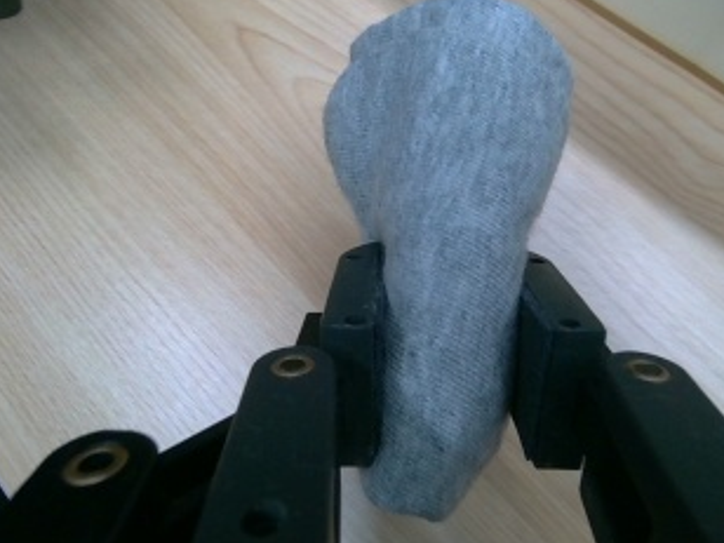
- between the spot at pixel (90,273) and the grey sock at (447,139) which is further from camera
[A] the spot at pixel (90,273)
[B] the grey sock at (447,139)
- [A] the spot at pixel (90,273)
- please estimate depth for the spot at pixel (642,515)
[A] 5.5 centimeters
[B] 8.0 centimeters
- [A] 5.5 centimeters
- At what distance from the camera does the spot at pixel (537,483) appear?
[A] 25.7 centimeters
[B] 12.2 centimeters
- [B] 12.2 centimeters
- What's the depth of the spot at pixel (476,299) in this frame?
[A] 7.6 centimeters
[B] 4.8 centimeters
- [A] 7.6 centimeters
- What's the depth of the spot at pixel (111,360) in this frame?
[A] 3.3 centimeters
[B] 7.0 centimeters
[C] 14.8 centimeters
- [C] 14.8 centimeters
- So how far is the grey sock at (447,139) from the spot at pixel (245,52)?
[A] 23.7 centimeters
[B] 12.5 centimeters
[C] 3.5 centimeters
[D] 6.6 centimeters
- [B] 12.5 centimeters
